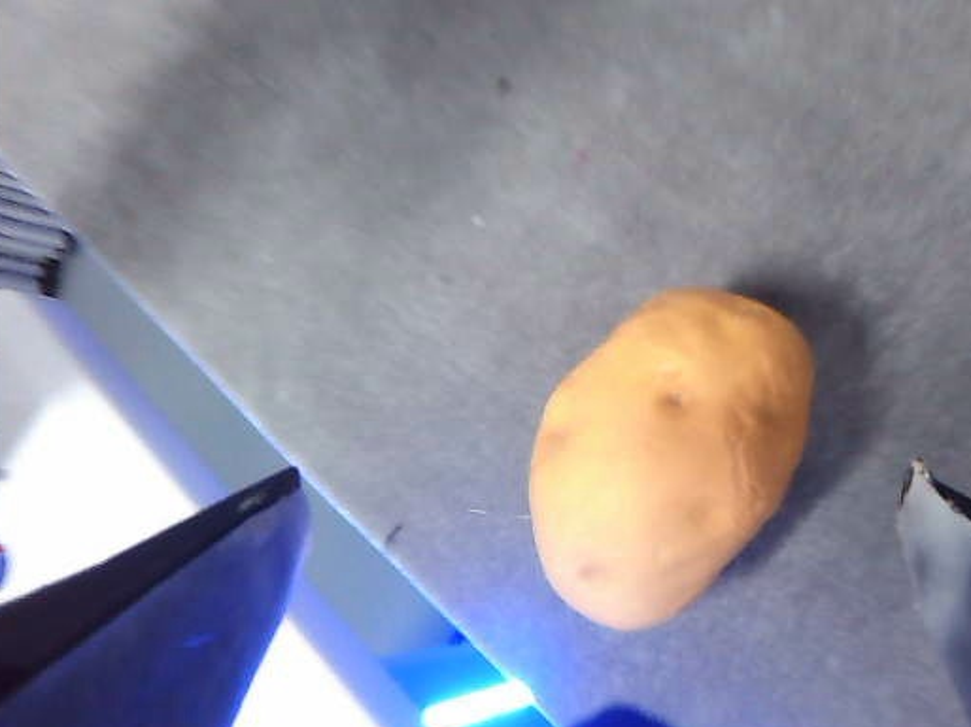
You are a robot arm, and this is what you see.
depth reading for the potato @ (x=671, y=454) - 20 cm
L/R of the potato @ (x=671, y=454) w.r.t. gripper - right
